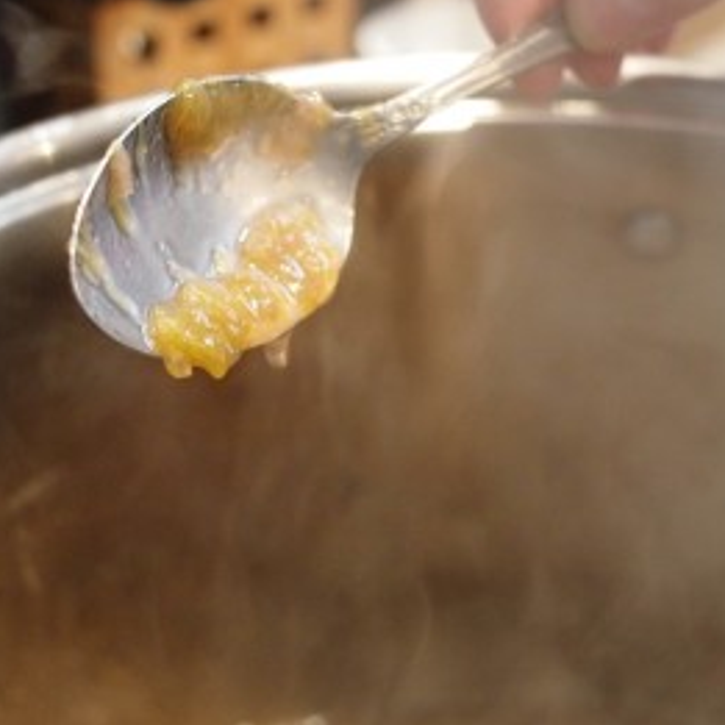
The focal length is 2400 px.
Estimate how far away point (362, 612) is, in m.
0.52
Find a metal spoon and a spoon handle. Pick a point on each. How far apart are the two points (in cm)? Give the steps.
Metal spoon: at (237, 181), depth ≈ 42.4 cm
Spoon handle: at (459, 84), depth ≈ 43.0 cm
Offset across the image ≈ 4.3 cm
Depth offset = 43.0 − 42.4 = 0.6 cm
Straight-line distance = √(offset across the image² + depth offset²) = √(4.3² + 0.6²) = 4.3 cm
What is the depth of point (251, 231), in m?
0.42
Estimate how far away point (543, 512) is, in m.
0.52
